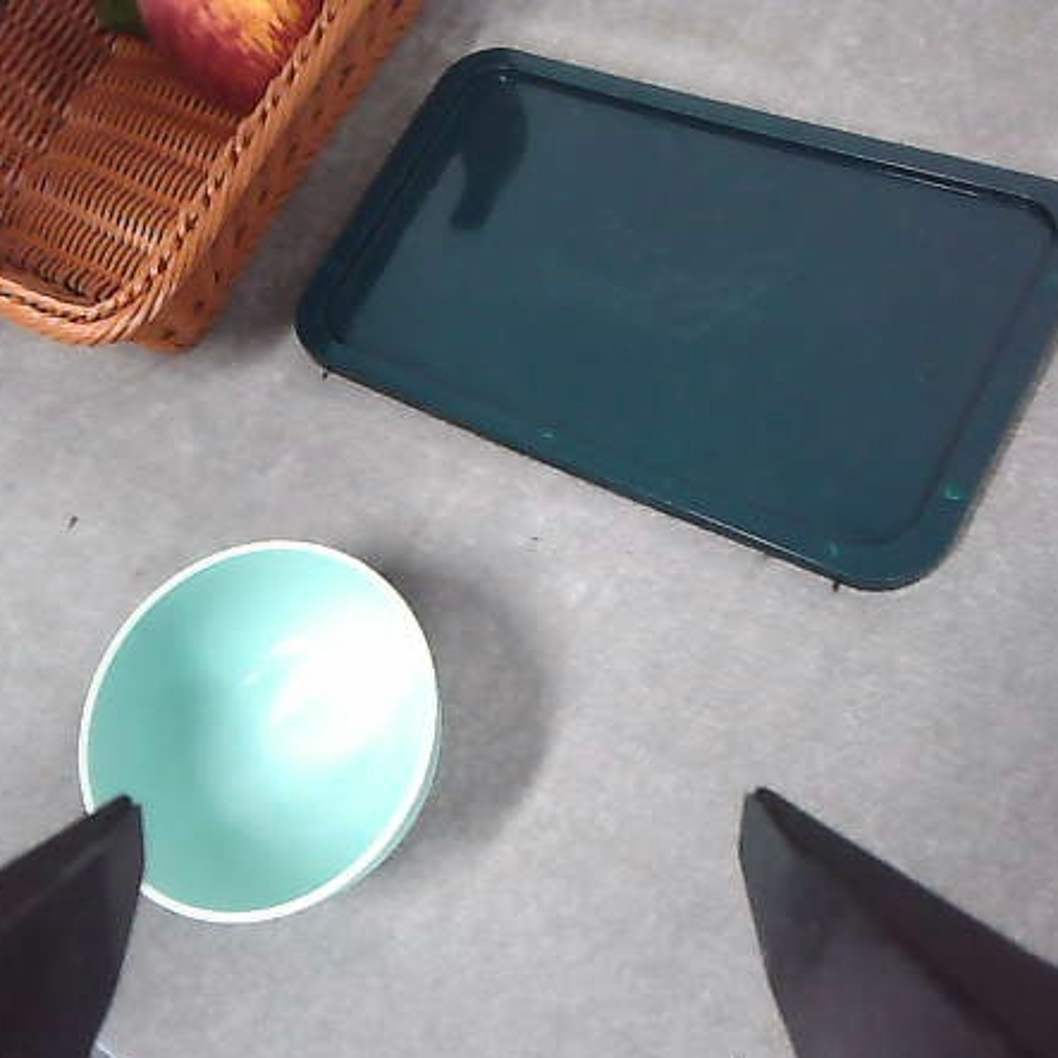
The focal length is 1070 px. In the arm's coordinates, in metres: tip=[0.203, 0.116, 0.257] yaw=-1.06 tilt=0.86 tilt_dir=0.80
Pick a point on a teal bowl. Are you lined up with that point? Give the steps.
Teal bowl: at (261, 729)
Spot straight below the gripper: (683, 988)
Error right in the picture ≈ -0.142 m
Error up in the picture ≈ 0.088 m
Picture right, in the arm's axes = (cos(yaw), sin(yaw)) = (cos(-1.06), sin(-1.06)) = (0.489, -0.872)
Picture up, in the arm's axes = (-sin(yaw), cos(yaw)) = (0.872, 0.489)
Move = error right × picture right + error up × picture up = -0.142 × (0.489, -0.872) + 0.088 × (0.872, 0.489) = (0.007, 0.167) m
New position = tip + move = (0.203, 0.116) + (0.007, 0.167) = (0.210, 0.283) m
Distance to move = √(0.007² + 0.167²) = 0.167 m
Lined up (within 0.02 m)? 0.167 ≥ 0.02, so no
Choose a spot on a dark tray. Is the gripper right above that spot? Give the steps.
Dark tray: at (698, 309)
Spot straight below the gripper: (683, 988)
Error right in the picture ≈ 0.027 m
Error up in the picture ≈ 0.235 m
Picture right, in the arm's axes = (cos(yaw), sin(yaw)) = (cos(-1.06), sin(-1.06)) = (0.489, -0.872)
Picture up, in the arm's axes = (-sin(yaw), cos(yaw)) = (0.872, 0.489)
Move = error right × picture right + error up × picture up = 0.027 × (0.489, -0.872) + 0.235 × (0.872, 0.489) = (0.218, 0.091) m
New position = tip + move = (0.203, 0.116) + (0.218, 0.091) = (0.421, 0.207) m
Distance to move = √(0.218² + 0.091²) = 0.236 m
Lined up (within 0.02 m)? 0.236 ≥ 0.02, so no
